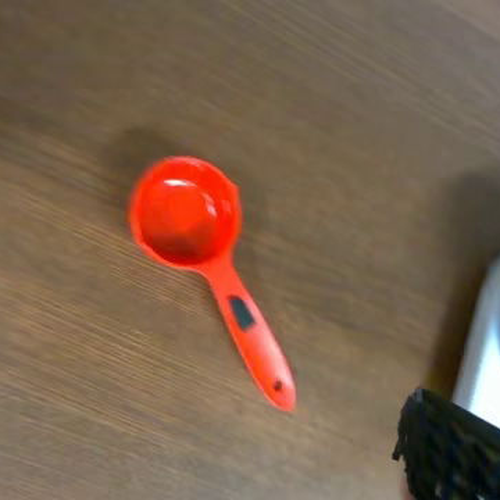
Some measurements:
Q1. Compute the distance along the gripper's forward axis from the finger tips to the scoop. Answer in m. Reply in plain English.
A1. About 0.171 m.

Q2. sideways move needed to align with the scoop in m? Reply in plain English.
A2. It comes to 0.006 m left.

